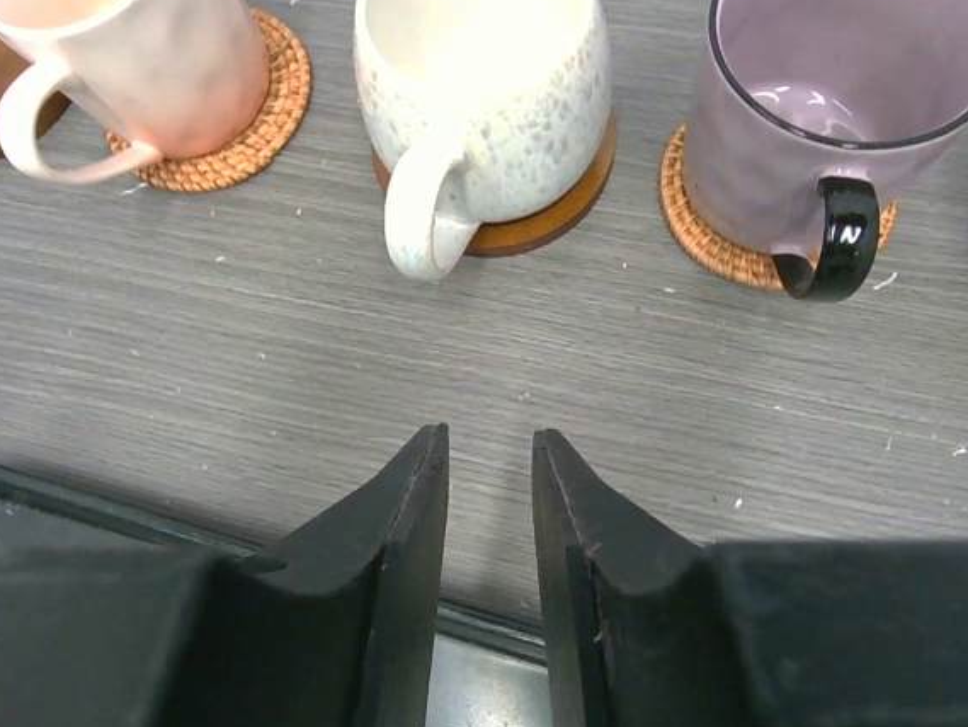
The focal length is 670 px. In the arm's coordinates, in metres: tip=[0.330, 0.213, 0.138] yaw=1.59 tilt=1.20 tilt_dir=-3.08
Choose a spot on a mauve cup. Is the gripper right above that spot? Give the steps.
Mauve cup: at (853, 57)
Going straight down, the gripper lands at: (527, 504)
Offset right in the picture ~ 0.132 m
Offset up in the picture ~ 0.163 m
Picture right, in the arm's axes = (cos(yaw), sin(yaw)) = (cos(1.59), sin(1.59)) = (-0.019, 1.000)
Picture up, in the arm's axes = (-sin(yaw), cos(yaw)) = (-1.000, -0.019)
Move = offset right * picture right + offset up * picture up = 0.132 * (-0.019, 1.000) + 0.163 * (-1.000, -0.019) = (-0.166, 0.129) m
New position = tip + move = (0.330, 0.213) + (-0.166, 0.129) = (0.164, 0.342) m
Distance to move = sqrt((-0.166)**2 + 0.129**2) = 0.210 m
Lined up (within 0.02 m)? 0.210 >= 0.02, so no
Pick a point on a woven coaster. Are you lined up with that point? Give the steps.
Woven coaster: at (244, 157)
Going straight down, the gripper lands at: (527, 504)
Offset right in the picture ~ -0.132 m
Offset up in the picture ~ 0.163 m
Picture right, in the arm's axes = (cos(yaw), sin(yaw)) = (cos(1.59), sin(1.59)) = (-0.019, 1.000)
Picture up, in the arm's axes = (-sin(yaw), cos(yaw)) = (-1.000, -0.019)
Move = offset right * picture right + offset up * picture up = -0.132 * (-0.019, 1.000) + 0.163 * (-1.000, -0.019) = (-0.160, -0.135) m
New position = tip + move = (0.330, 0.213) + (-0.160, -0.135) = (0.170, 0.078) m
Distance to move = sqrt((-0.160)**2 + (-0.135)**2) = 0.209 m
Lined up (within 0.02 m)? 0.209 >= 0.02, so no
